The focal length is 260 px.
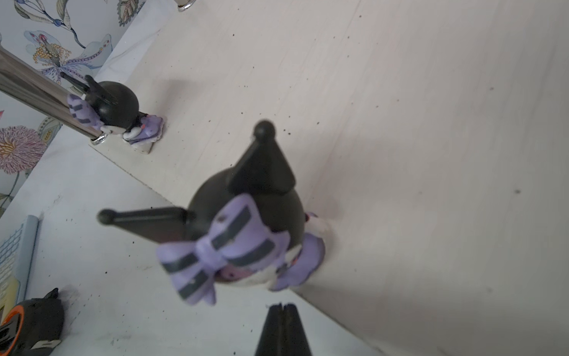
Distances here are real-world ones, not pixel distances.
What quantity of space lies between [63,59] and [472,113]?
0.72m

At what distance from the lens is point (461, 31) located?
0.11m

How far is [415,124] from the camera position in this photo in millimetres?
107

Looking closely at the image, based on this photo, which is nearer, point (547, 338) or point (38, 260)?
point (547, 338)

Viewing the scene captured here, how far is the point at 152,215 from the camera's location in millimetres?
67

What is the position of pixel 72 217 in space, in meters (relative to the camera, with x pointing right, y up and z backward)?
(-0.286, -0.049, -0.342)

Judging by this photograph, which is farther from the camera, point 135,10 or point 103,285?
point 135,10

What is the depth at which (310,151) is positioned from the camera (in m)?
0.13

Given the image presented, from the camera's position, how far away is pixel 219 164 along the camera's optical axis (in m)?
0.15

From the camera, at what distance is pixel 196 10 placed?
257 millimetres

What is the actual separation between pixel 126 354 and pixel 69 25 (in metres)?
0.62

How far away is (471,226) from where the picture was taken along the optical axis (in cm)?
8.6

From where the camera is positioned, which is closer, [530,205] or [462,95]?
[530,205]

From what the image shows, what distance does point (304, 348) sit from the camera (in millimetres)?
72

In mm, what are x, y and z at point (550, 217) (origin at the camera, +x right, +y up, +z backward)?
(78, -11, -78)

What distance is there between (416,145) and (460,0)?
0.238 ft

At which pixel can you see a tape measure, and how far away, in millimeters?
[28,335], 237 millimeters

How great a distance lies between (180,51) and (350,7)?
161 millimetres
